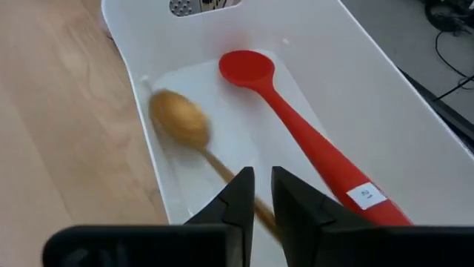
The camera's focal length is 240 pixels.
**As the camera sees it, on which side, left or right, is the gold spoon @ (x=180, y=119) free to be touched without a sideways swipe also catching the red spoon @ (x=308, y=141)?**
left

**Which of the gold spoon @ (x=180, y=119) or the red spoon @ (x=308, y=141) would come nearer the other if slid leftward in the camera's view?**
the red spoon

**After a pan to centre the white container @ (x=385, y=81) that goes twice as far as needed, on which side of centre does the white container @ (x=385, y=81) end up, right or left?**
left

